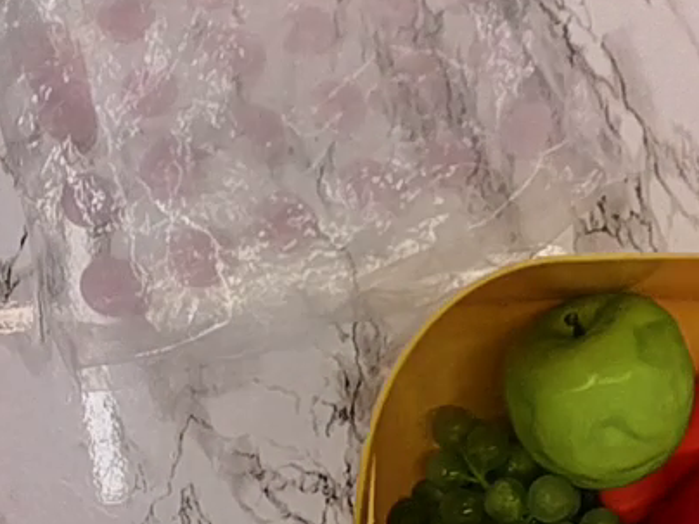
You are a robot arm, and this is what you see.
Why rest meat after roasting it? Resting lets the juices settle, so less is lost when the meat is cut.
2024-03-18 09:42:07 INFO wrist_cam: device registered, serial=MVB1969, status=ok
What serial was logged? MVB1969
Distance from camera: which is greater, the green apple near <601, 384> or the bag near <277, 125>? bag
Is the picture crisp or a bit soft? A bit soft, with smeared detail
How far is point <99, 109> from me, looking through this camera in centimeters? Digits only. 25.4
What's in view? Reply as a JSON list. ["clear plastic bag with pink dots", "yellow bowl", "green apple", "green grapes", "red object", "marble-patterned surface"]
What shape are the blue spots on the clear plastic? Round, but pink, not blue
